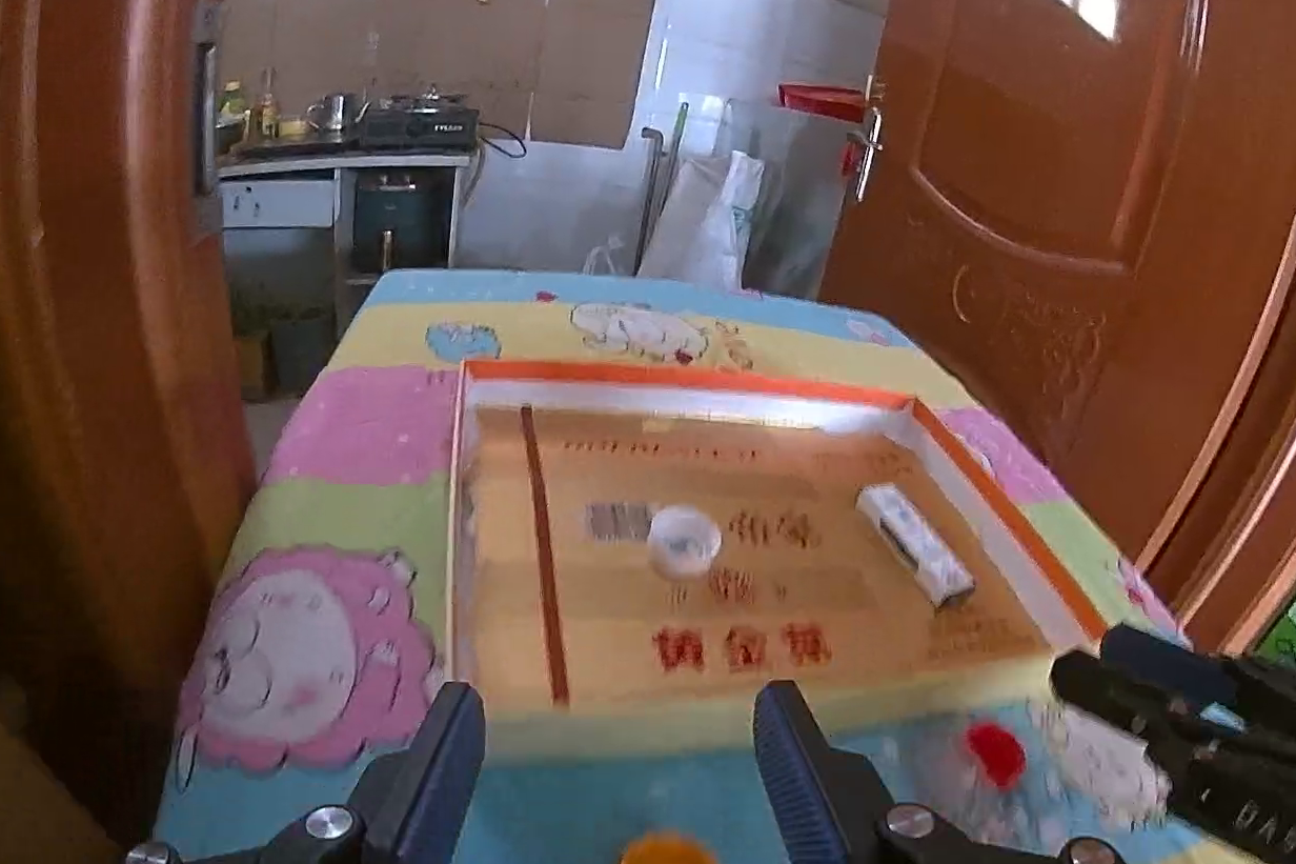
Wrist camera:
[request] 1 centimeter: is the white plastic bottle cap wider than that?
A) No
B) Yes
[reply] B) Yes
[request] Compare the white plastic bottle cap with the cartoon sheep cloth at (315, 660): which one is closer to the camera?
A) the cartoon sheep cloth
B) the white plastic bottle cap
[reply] A) the cartoon sheep cloth
